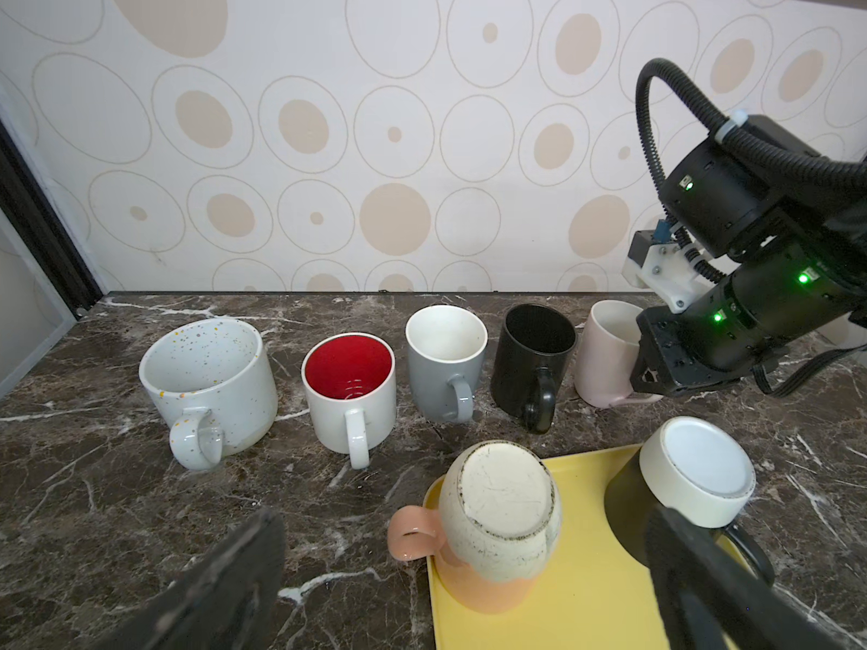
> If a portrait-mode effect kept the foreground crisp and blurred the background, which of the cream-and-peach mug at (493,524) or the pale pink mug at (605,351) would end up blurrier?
the pale pink mug
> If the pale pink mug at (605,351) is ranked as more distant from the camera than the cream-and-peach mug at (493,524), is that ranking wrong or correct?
correct
